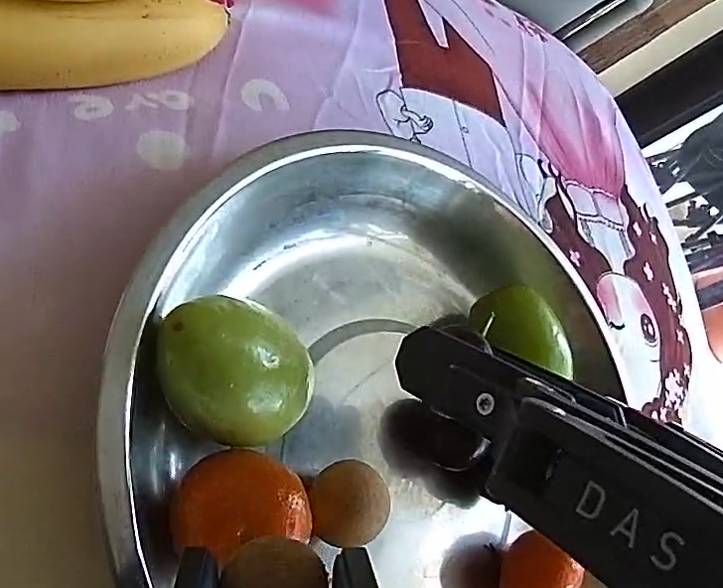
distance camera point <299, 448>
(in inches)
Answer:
Around 8 inches.
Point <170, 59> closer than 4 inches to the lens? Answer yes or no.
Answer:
No.
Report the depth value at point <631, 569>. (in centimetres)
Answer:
Around 8 centimetres.
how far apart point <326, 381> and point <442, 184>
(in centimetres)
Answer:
Around 9 centimetres.
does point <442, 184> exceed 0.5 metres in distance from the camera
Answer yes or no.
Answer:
No.
